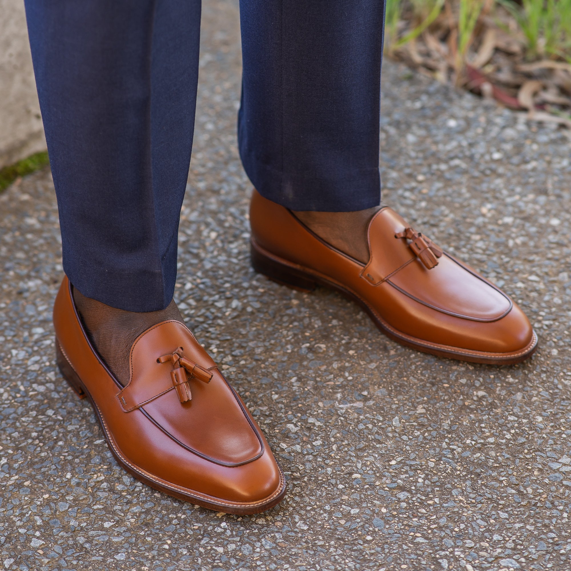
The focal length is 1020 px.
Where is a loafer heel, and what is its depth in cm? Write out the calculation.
Location: (279, 270)
Opposite edges: (250, 254), (313, 289)
Span in the image = sqrt((313 - 250)^2 + (289 - 254)^2) = 72 px
True span: about 6.9 cm
Distance from the camera = focal length * true span / span in the image = 1020 * 6.9 / 72 = 97.8 cm
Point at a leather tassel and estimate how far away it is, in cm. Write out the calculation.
Location: (422, 247)
Opposite edges: (403, 230), (437, 261)
Span in the image = sqrt((437 - 403)^2 + (261 - 230)^2) = 46 px
True span: about 3.9 cm
Distance from the camera = focal length * true span / span in the image = 1020 * 3.9 / 46 = 86.5 cm
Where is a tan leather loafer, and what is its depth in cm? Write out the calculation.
Location: (398, 286)
Opposite edges: (250, 222), (535, 343)
Span in the image = sqrt((535 - 250)^2 + (343 - 222)^2) = 310 px
True span: about 26.9 cm
Distance from the camera = focal length * true span / span in the image = 1020 * 26.9 / 310 = 88.5 cm
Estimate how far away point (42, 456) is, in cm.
82.3
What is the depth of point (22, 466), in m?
0.82
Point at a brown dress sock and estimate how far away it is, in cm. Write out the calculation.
Location: (117, 330)
Opposite edges: (84, 326), (184, 322)
Span in the image = sqrt((184 - 84)^2 + (326 - 322)^2) = 100 px
True span: about 7.9 cm
Distance from the camera = focal length * true span / span in the image = 1020 * 7.9 / 100 = 80.6 cm
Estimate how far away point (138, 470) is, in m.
0.79
